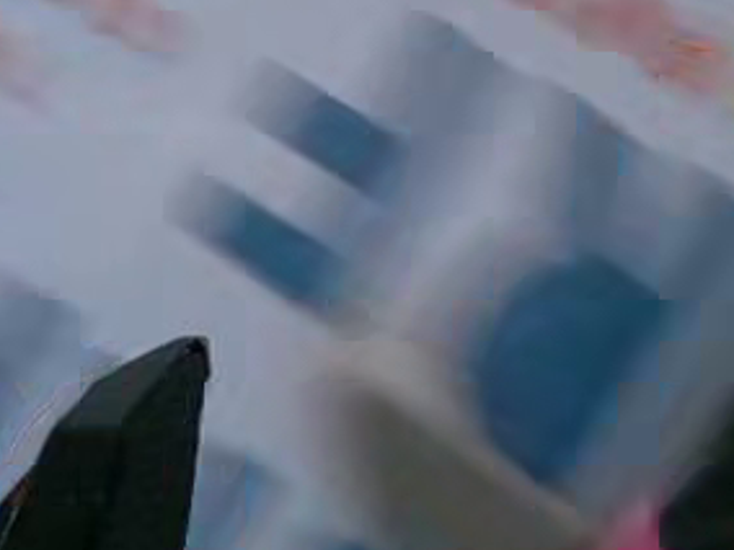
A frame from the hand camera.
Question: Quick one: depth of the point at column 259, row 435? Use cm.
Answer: 13.1 centimeters

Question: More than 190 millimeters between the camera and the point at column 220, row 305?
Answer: no

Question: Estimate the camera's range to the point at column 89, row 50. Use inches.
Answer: 5.5 inches

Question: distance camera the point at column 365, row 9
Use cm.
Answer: 12.7 centimeters

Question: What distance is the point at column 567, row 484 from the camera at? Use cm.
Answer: 12.1 centimeters

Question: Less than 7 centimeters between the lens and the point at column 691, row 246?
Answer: no

